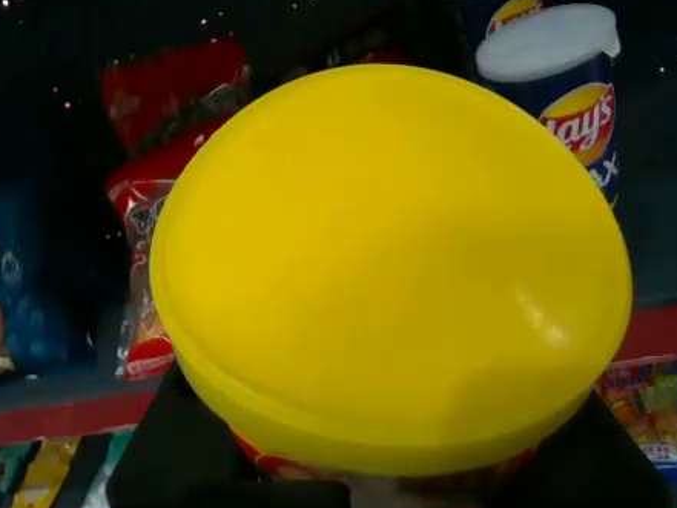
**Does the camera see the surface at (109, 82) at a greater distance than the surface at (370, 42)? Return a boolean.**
True

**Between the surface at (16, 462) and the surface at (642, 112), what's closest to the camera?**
The surface at (642, 112)

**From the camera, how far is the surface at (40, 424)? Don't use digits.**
Five hundred forty millimetres

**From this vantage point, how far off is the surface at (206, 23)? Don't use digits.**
Five hundred forty-six millimetres

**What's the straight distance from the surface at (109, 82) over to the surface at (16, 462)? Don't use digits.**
Eight hundred sixty-seven millimetres

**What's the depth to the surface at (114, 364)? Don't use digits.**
Five hundred thirty-nine millimetres

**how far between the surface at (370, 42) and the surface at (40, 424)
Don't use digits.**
Five hundred forty-four millimetres

